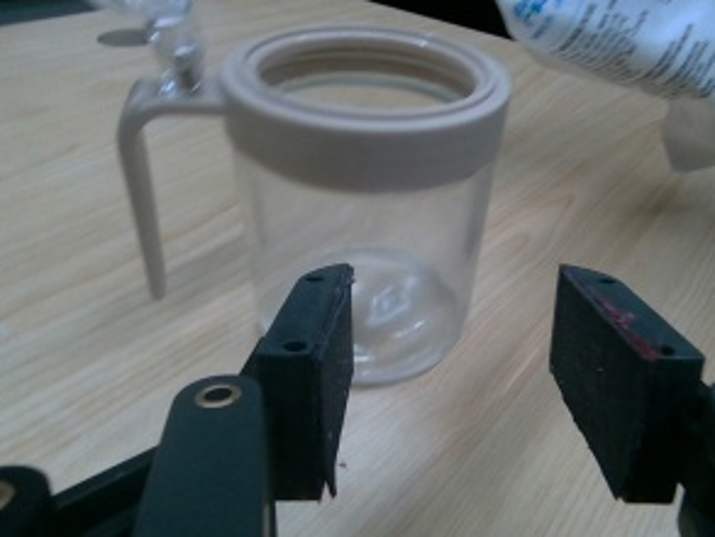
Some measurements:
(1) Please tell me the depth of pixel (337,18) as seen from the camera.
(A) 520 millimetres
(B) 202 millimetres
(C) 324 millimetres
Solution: A
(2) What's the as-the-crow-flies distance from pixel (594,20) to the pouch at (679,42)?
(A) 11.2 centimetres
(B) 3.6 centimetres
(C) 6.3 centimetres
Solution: B
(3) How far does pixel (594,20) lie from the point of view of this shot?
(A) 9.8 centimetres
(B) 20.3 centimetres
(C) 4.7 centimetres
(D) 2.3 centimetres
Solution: B
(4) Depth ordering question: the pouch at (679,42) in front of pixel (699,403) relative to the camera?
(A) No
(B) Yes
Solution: A
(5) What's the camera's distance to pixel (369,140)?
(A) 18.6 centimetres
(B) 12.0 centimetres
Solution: B
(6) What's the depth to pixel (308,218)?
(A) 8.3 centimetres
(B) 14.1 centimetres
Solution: B
